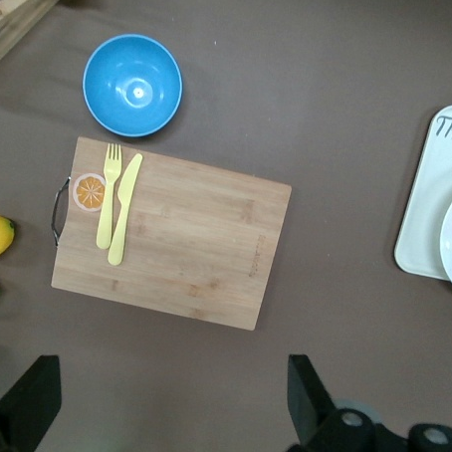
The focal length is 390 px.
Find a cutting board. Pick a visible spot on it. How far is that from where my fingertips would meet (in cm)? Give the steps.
Where the fingertips would meet: at (175, 363), depth ≈ 16.4 cm
Cutting board: at (203, 223), depth ≈ 58.9 cm
Forward = object depth - fingertip depth = 58.9 - 16.4 = 42.5 cm
Right of the fingertips ≈ 1.7 cm
Down from the fingertips ≈ -5.3 cm
Total distance = √(forward² + right² + down²) = √(42.5² + 1.7² + (-5.3)²) = 42.9 cm
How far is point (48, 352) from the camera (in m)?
0.624
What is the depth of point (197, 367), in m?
0.633
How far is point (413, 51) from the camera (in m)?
0.575
